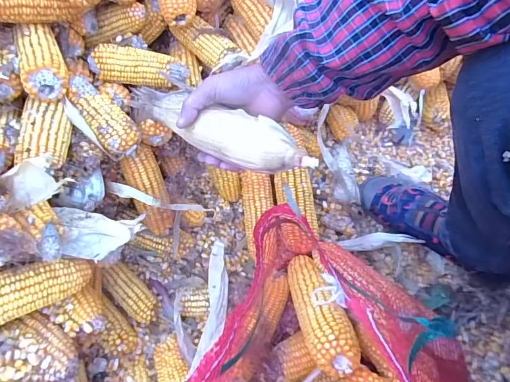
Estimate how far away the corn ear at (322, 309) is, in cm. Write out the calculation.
Edges: (294, 257), (347, 375)
Actual size ≈ 16.7 cm
Size in the image = √((347 − 294)² + (375 − 257)²) = 129 px
Focal length ≈ 380 px
Distance = focal length × actual size / size in the image = 380 × 16.7 / 129 = 49.2 cm
